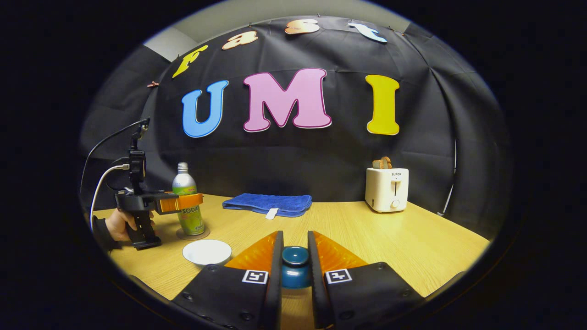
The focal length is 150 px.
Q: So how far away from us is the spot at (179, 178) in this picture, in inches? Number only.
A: 10.6
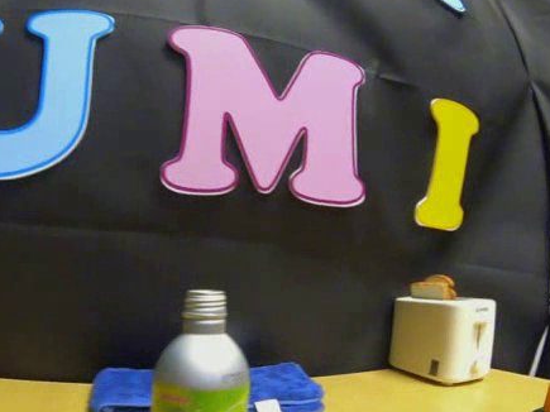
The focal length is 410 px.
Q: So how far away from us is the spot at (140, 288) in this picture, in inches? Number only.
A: 22.7
